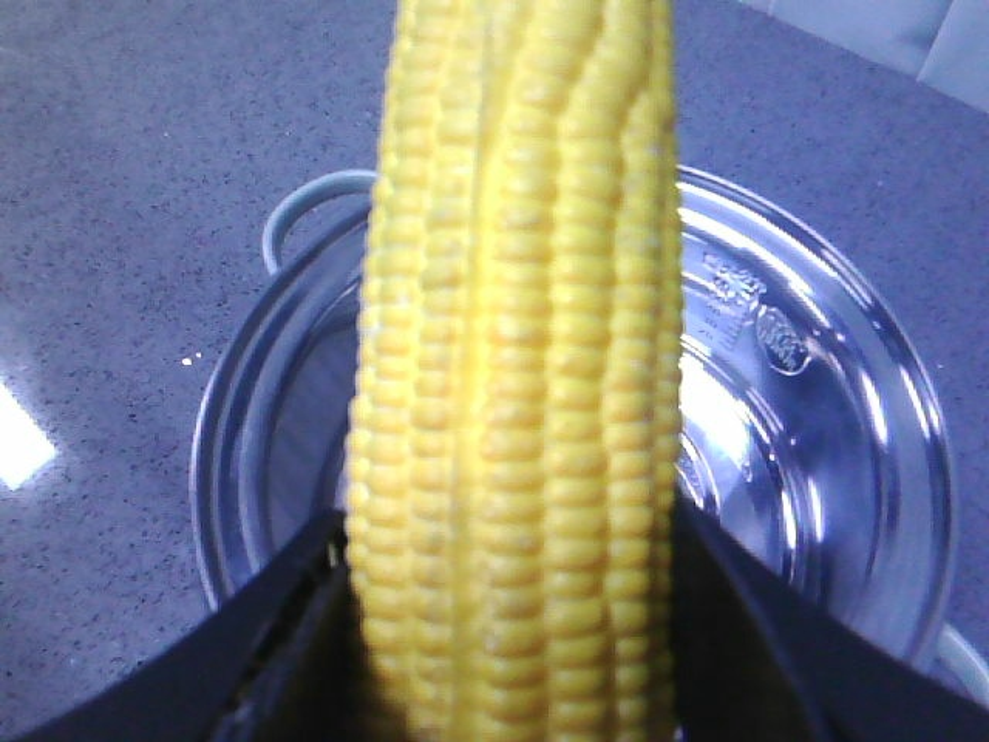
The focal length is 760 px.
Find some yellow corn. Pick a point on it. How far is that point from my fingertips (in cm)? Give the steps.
Where the fingertips would meet: at (509, 561), depth ≈ 11.7 cm
Yellow corn: at (516, 418), depth ≈ 8.8 cm
Forward = object depth - fingertip depth = 8.8 - 11.7 = -2.9 cm
Right of the fingertips ≈ 0.0 cm
Down from the fingertips ≈ -2.4 cm
Total distance = √(forward² + right² + down²) = √((-2.9)² + 0.0² + (-2.4)²) = 3.8 cm
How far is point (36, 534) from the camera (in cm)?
37.7
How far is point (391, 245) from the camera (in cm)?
9.6
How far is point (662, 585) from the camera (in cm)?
10.3
